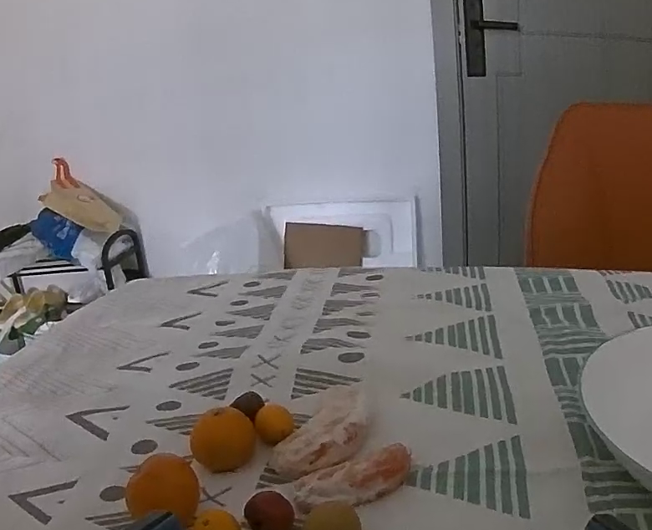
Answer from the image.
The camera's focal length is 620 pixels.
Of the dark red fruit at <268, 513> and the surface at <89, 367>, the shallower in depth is the dark red fruit at <268, 513>.
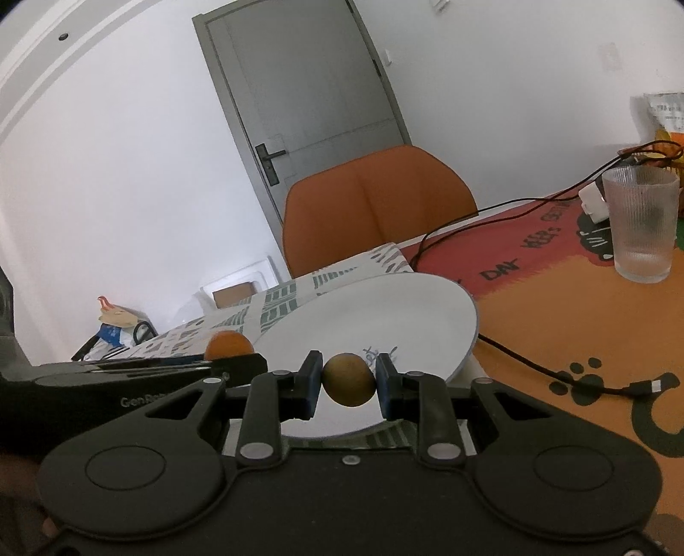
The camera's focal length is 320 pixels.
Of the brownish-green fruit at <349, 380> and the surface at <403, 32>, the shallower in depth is the brownish-green fruit at <349, 380>.
